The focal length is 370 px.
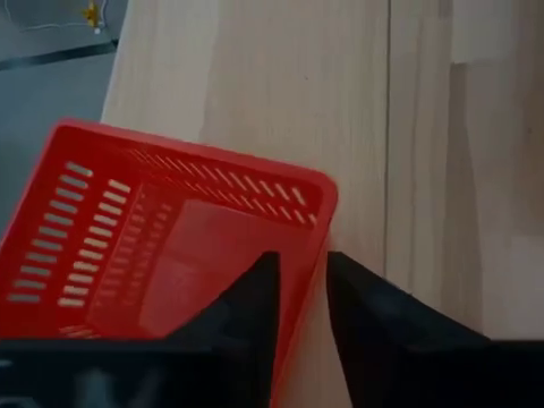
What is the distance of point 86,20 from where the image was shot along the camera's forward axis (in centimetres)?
202.1

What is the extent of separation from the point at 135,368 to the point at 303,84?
0.366m

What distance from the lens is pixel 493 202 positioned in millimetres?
274

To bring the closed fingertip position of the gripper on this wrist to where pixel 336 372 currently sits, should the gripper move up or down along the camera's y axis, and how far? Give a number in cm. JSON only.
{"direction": "down", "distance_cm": 11.1}

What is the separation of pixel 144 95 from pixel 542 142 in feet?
1.368

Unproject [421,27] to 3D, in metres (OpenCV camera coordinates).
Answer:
(0.137, -0.162, 0.336)

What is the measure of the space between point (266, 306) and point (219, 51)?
0.410m

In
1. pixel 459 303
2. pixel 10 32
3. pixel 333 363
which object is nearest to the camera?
pixel 459 303

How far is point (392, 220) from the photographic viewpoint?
30.0 centimetres

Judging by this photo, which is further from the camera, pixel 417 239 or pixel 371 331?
pixel 417 239

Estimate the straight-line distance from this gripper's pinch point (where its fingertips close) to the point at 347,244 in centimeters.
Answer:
20.7

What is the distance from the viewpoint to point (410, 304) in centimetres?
7.3

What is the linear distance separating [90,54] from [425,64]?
206.0 cm

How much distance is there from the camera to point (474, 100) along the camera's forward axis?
0.300m

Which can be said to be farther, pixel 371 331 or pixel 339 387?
pixel 339 387

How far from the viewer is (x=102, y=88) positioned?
1.819 meters

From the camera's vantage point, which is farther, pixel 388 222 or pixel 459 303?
pixel 388 222

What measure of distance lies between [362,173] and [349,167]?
0.013m

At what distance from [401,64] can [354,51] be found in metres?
0.050

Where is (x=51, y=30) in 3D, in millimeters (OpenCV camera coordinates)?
(-1284, -1013, 2139)

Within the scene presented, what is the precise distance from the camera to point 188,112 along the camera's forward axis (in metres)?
0.421

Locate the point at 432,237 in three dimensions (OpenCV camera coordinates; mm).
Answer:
(125, 26, 284)

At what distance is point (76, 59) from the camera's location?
1969 millimetres

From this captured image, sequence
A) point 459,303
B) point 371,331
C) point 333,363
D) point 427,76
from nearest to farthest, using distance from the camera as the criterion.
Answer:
point 371,331 → point 459,303 → point 333,363 → point 427,76

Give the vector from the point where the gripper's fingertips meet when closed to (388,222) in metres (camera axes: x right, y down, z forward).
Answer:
(0.084, -0.005, 0.191)

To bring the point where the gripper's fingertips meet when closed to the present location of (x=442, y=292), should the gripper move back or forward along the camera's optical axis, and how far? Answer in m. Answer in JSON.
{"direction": "forward", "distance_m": 0.162}

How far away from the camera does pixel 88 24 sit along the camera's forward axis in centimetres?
201.0
